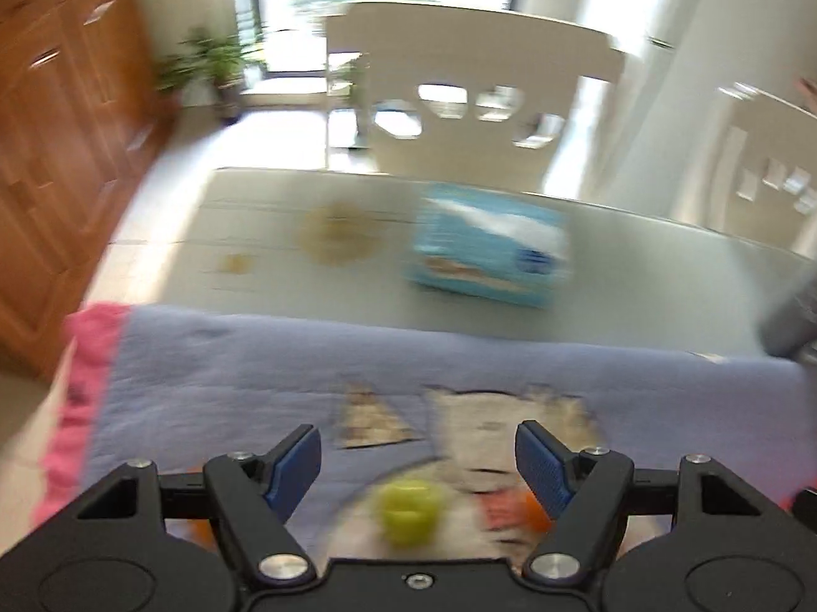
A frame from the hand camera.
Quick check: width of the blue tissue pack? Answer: 133 millimeters
